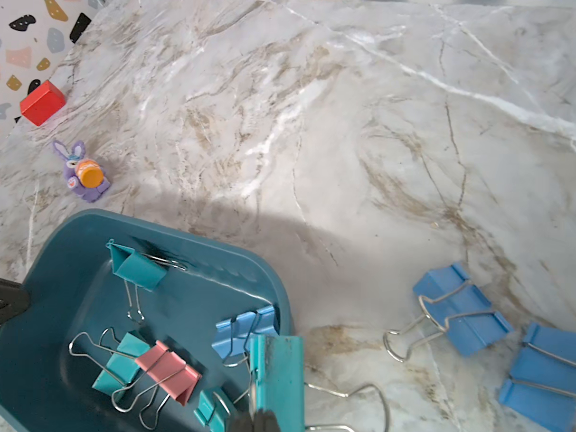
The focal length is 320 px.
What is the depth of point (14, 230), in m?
0.431
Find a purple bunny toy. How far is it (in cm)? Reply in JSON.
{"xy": [82, 170], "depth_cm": 35.9}
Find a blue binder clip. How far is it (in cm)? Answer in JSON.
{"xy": [456, 305], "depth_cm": 19.7}
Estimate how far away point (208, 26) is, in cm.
43.9
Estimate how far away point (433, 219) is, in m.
0.243
